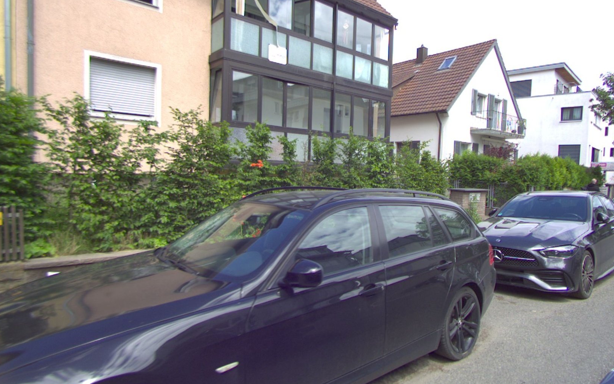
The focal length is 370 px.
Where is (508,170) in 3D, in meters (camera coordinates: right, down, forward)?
(7.77, -0.80, 14.08)

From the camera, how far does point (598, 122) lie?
2825cm

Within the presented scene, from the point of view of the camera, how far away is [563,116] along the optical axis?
27.5 meters

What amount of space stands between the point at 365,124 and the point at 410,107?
660 cm

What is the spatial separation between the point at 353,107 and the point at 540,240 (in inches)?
422

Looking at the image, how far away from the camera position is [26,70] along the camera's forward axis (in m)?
8.00

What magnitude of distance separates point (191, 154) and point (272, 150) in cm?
156

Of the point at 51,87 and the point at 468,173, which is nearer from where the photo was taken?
the point at 51,87

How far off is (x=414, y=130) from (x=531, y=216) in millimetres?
14659

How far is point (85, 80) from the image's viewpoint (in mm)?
8647

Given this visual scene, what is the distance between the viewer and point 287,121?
13.3 metres

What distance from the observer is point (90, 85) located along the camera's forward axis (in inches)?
348

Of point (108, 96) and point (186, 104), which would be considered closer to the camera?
point (108, 96)

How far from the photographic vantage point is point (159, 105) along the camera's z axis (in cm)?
961

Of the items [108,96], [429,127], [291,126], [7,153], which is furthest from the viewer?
[429,127]

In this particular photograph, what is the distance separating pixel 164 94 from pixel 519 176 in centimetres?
1242

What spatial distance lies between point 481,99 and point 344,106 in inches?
421

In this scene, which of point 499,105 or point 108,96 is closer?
point 108,96

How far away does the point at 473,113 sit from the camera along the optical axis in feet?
64.4

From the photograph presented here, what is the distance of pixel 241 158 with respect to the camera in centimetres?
665

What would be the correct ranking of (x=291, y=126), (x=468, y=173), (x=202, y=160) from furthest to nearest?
1. (x=468, y=173)
2. (x=291, y=126)
3. (x=202, y=160)

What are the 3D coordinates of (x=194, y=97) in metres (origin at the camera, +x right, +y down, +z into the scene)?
(-3.00, -2.44, 10.16)

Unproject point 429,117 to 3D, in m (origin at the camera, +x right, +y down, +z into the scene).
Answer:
(6.45, -3.79, 19.35)
